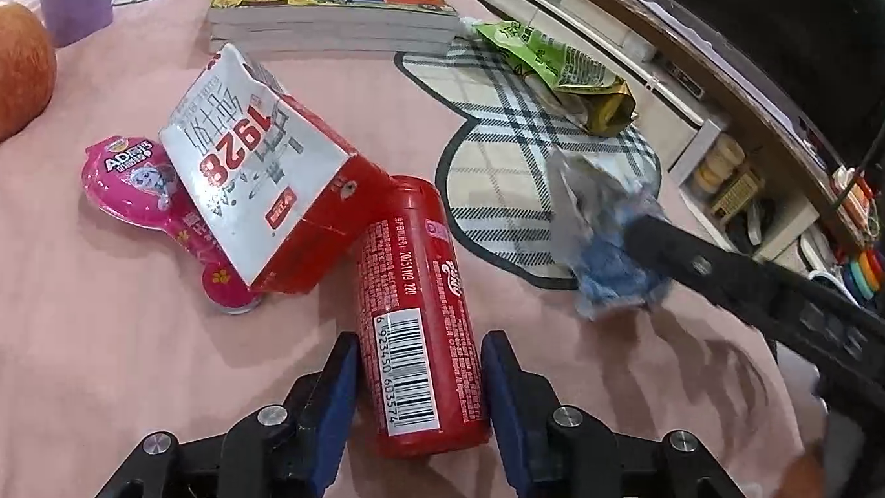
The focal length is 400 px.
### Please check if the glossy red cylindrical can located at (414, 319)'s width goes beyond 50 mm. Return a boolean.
false

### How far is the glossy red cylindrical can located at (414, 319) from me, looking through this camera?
approx. 0.102 m

